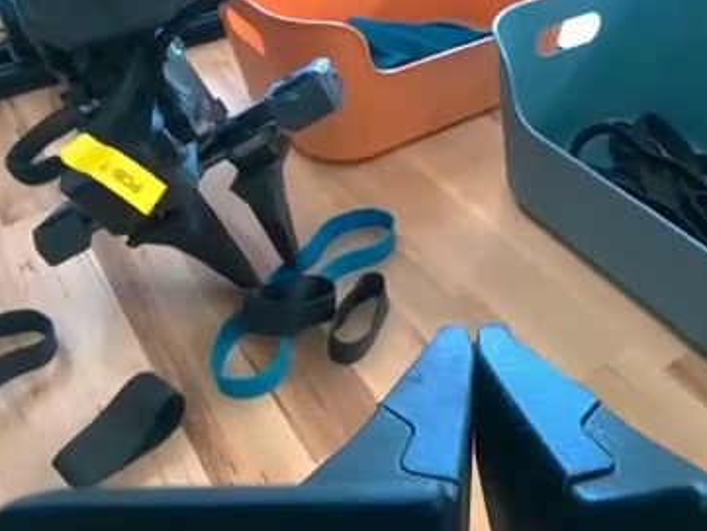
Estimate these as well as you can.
What's nearer the camera in this picture, pixel (x=427, y=32) or pixel (x=271, y=269)?
=> pixel (x=271, y=269)
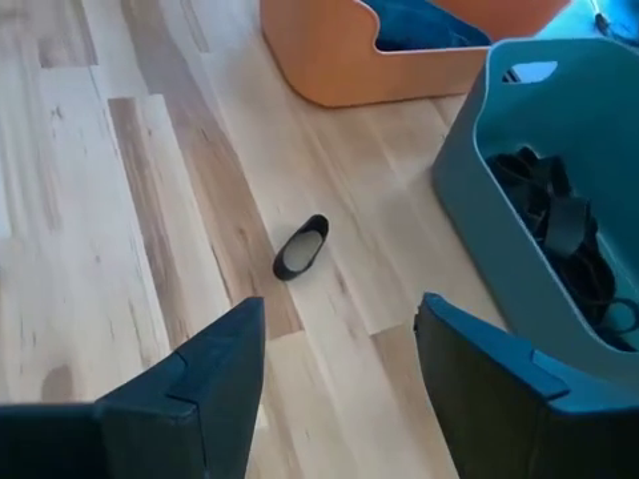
What's nearer the camera in this picture, pixel (x=306, y=229) or pixel (x=79, y=292)?
=> pixel (x=79, y=292)
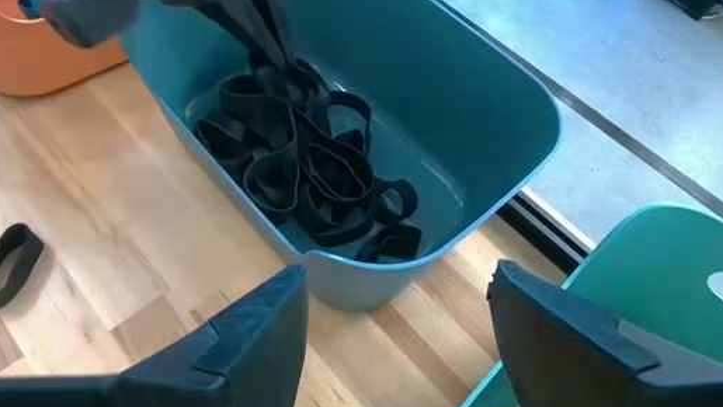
What's nearer the camera in this picture, pixel (x=313, y=289) or pixel (x=701, y=121)?
=> pixel (x=313, y=289)
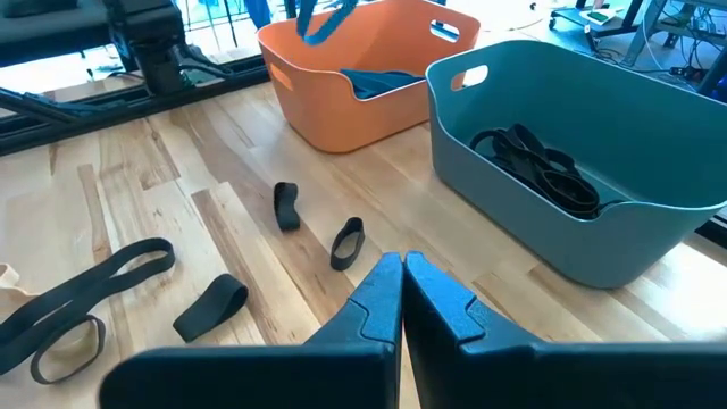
What's nearer the camera in this picture, pixel (x=611, y=266) or pixel (x=350, y=224)?
=> pixel (x=611, y=266)
